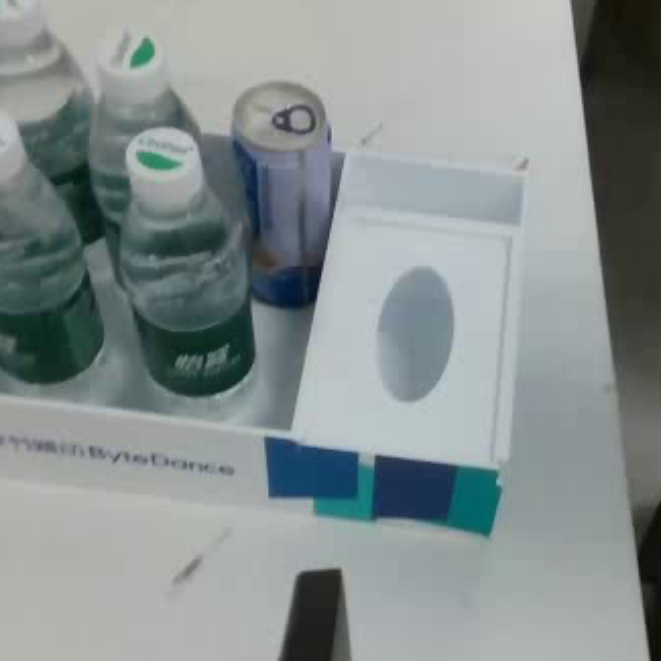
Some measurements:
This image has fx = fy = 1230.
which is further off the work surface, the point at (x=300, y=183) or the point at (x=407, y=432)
The point at (x=300, y=183) is higher.
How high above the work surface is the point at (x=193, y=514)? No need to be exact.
Its height is 0 millimeters.
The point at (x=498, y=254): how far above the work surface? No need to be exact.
It's 78 millimeters up.
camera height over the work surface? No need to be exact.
It's 589 millimeters up.
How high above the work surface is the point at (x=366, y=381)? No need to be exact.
It's 77 millimeters up.
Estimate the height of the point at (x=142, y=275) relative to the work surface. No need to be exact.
Its height is 131 millimeters.
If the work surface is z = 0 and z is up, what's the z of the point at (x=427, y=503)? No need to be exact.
It's 30 millimeters up.
